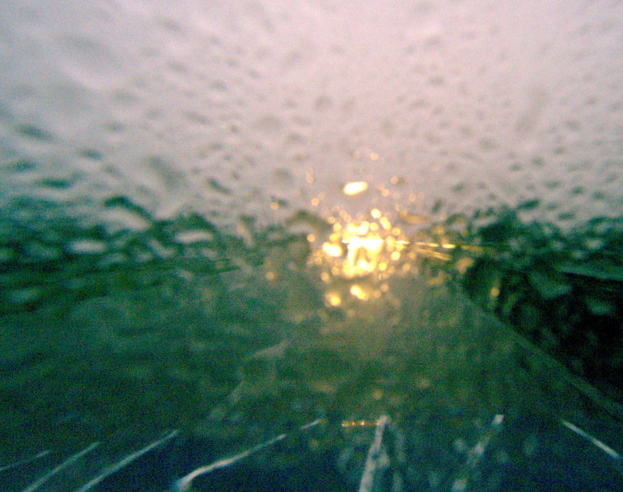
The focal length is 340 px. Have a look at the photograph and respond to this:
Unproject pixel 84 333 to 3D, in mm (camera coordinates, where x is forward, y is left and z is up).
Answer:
(8291, 4478, -1797)

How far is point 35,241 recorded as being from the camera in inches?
1882

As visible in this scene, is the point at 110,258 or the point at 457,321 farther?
the point at 110,258

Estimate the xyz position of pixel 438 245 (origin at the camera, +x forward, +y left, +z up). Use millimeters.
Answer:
(20522, -8156, 53)

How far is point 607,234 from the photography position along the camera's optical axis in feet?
96.9

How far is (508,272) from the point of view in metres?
8.94

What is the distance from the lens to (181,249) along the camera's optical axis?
7546cm

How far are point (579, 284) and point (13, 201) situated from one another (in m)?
56.4

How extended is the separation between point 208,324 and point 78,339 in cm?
222

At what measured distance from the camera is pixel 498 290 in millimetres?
9578

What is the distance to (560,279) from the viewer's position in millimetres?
6786

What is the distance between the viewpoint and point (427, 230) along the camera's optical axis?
42348 mm

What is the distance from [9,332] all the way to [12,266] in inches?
2485

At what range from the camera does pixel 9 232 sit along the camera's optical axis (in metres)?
47.7

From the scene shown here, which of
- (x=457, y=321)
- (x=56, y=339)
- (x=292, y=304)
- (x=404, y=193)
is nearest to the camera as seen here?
(x=457, y=321)

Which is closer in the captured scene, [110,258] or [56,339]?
[56,339]

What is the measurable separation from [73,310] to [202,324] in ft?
18.4

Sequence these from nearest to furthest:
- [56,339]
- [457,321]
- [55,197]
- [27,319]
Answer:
[457,321] < [56,339] < [27,319] < [55,197]

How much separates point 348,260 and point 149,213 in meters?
64.9

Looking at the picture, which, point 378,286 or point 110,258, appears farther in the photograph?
point 110,258

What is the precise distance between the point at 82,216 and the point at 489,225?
198 feet

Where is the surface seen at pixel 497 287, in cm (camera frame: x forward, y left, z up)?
(985, -588, -132)

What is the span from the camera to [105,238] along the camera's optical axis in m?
57.8
